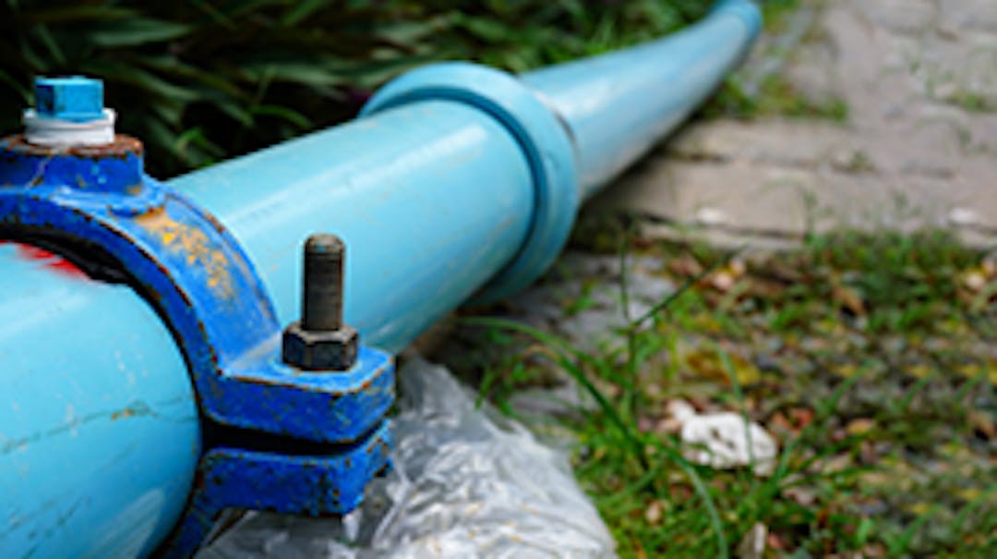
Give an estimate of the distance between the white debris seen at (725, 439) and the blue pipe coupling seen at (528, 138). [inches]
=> Approximately 7.1 inches
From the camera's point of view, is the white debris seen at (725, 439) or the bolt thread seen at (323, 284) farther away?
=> The white debris
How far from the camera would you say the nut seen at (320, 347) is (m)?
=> Approximately 0.454 metres
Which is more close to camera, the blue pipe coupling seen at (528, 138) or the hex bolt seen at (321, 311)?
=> The hex bolt
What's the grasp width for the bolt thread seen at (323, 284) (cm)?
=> Approximately 1.1 centimetres
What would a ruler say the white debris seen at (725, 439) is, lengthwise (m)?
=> Approximately 0.059 metres
